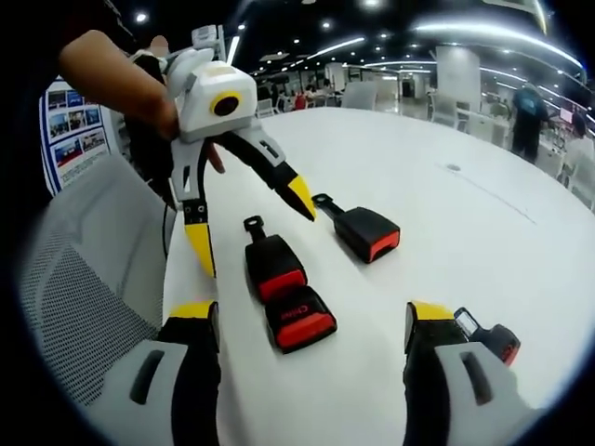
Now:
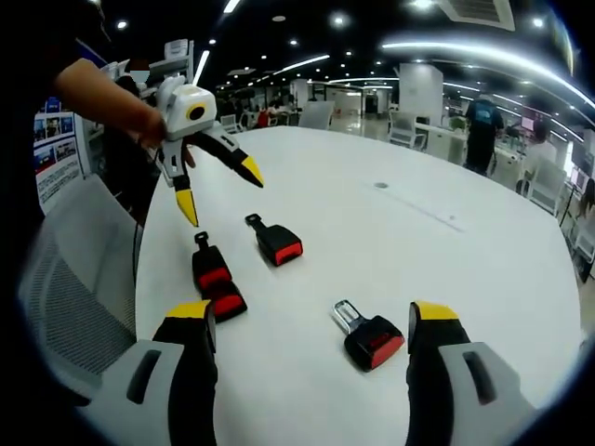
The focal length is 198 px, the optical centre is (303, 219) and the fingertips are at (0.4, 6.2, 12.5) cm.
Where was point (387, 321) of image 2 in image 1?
[509, 331]
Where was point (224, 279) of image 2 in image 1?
[298, 284]
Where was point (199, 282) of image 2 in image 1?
[259, 289]
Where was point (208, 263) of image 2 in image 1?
[271, 262]
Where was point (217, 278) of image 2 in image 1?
[287, 283]
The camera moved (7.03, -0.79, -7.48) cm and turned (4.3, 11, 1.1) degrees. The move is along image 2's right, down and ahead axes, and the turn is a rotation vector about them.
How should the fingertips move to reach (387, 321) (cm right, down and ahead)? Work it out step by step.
In image 1: (509, 331)
Lens distortion: too large to triangulate
Depth ≈ 16.8 cm
Right of the camera ≈ 8.5 cm
Down from the camera ≈ 10.5 cm
From the fingertips = (right, down, depth) - fingertips = (8.5, 10.5, 16.8) - (0.4, 6.2, 12.5) = (8.1, 4.3, 4.3) cm
Between the fingers? no
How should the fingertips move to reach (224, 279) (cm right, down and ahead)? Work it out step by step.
In image 1: (298, 284)
Lens distortion: too large to triangulate
Depth ≈ 23.7 cm
Right of the camera ≈ -10.5 cm
Down from the camera ≈ 7.9 cm
From the fingertips = (right, down, depth) - fingertips = (-10.5, 7.9, 23.7) - (0.4, 6.2, 12.5) = (-10.9, 1.7, 11.2) cm
Between the fingers? no
